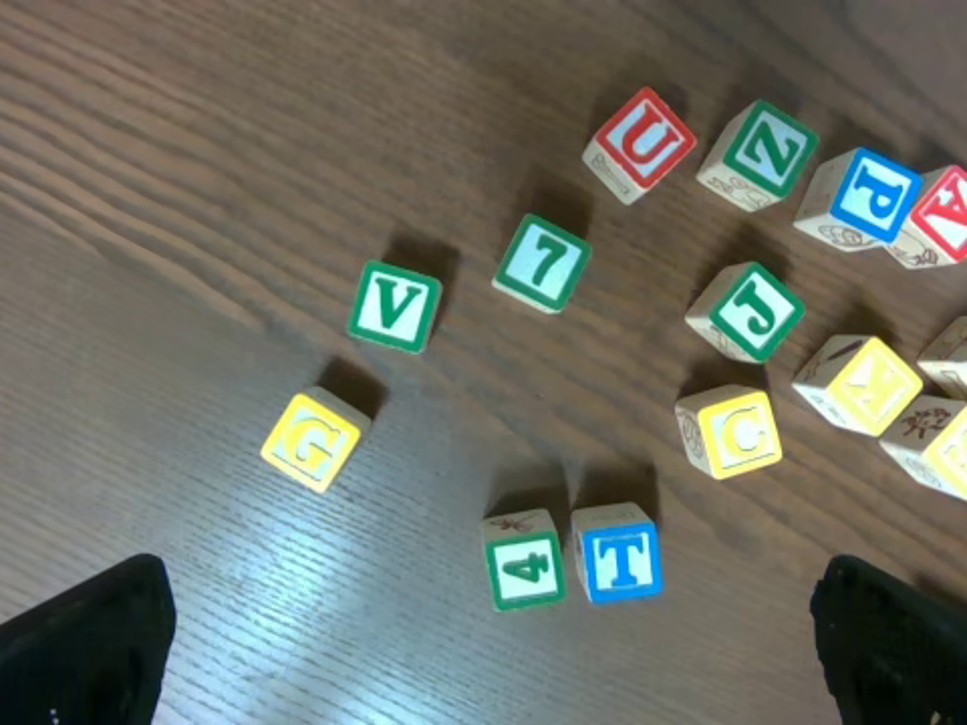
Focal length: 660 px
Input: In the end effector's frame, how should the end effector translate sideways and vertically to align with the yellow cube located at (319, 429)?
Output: It's 0.066 metres to the left and 0.065 metres down.
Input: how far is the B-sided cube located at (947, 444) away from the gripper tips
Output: Distance is 0.255 metres.
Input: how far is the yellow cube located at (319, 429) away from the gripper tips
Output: Distance is 0.175 metres.
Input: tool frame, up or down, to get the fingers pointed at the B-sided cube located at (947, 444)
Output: The gripper should go down.
